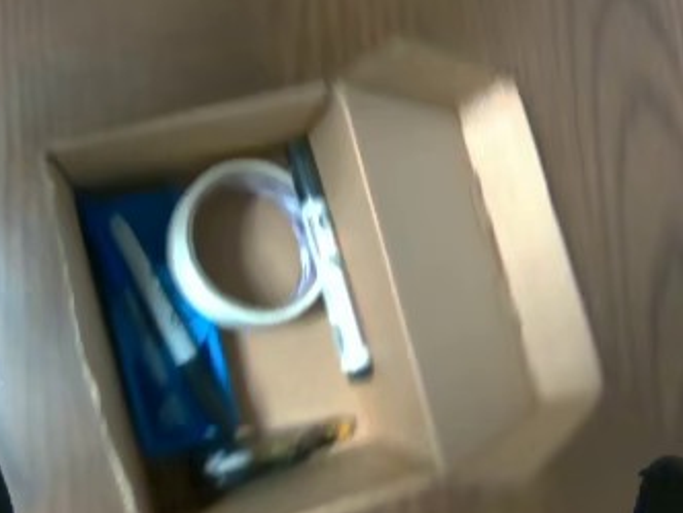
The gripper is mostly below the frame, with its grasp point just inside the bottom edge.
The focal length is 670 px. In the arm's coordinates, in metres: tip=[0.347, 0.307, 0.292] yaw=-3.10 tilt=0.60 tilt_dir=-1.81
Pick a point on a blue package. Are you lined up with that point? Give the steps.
Blue package: at (177, 431)
Where the gripper would land if it went straight down: (218, 401)
Error right in the image ≈ -0.021 m
Error up in the image ≈ -0.016 m
Image right, in the arm's axes = (cos(yaw), sin(yaw)) = (cos(-3.10), sin(-3.10)) = (-0.999, -0.042)
Image up, in the arm's axes = (-sin(yaw), cos(yaw)) = (0.042, -0.999)
Move = error right · image right + error up · image up = -0.021 · (-0.999, -0.042) + (-0.016) · (0.042, -0.999) = (0.020, 0.017) m
Goal = tip + move = (0.347, 0.307) + (0.020, 0.017) = (0.367, 0.324) m
Distance to move = √(0.020² + 0.017²) = 0.026 m
Lined up (within 0.02 m)? 0.026 ≥ 0.02, so no
